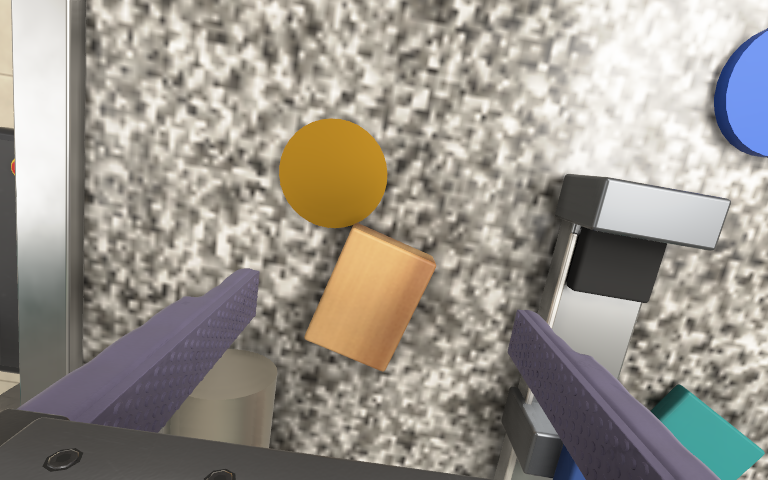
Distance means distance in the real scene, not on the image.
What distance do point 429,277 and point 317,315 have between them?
65mm

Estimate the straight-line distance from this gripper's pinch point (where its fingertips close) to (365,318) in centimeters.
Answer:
2.3

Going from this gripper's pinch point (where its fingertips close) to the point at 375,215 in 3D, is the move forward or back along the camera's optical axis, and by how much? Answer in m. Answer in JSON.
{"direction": "forward", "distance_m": 0.028}

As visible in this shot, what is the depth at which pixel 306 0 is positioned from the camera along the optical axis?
0.21 metres

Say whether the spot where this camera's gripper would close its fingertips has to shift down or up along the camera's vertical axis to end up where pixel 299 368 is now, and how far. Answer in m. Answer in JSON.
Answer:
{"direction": "down", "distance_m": 0.043}

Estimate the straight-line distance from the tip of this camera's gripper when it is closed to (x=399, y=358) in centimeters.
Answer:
5.9

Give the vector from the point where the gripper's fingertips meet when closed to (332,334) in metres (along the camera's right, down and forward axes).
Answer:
(-0.030, 0.016, 0.021)

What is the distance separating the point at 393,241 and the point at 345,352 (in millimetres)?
68

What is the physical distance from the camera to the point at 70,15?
8.06 inches

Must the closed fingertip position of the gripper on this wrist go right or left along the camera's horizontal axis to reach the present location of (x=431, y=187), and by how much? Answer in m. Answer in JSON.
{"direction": "right", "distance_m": 0.026}

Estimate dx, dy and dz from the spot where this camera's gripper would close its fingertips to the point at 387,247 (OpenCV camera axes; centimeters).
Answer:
(0.1, -3.2, 1.1)

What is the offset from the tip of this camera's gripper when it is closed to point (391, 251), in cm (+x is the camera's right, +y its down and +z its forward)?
(0.3, -3.0, 1.2)

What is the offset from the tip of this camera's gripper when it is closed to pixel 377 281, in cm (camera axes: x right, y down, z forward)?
(-0.4, -1.4, 1.5)

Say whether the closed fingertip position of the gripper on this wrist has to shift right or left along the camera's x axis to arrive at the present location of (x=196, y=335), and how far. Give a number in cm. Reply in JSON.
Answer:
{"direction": "left", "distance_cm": 6.3}

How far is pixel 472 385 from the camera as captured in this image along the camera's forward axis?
0.833ft

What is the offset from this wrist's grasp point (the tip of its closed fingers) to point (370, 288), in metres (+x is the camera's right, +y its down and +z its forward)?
(-0.008, -0.010, 0.016)

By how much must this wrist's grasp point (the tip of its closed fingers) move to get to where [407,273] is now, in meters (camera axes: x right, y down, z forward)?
(0.012, -0.018, 0.014)

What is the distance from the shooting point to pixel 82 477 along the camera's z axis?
2.36 inches

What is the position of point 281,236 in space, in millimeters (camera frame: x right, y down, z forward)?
(-59, -2, 236)

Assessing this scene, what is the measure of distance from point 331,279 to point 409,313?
0.05 metres
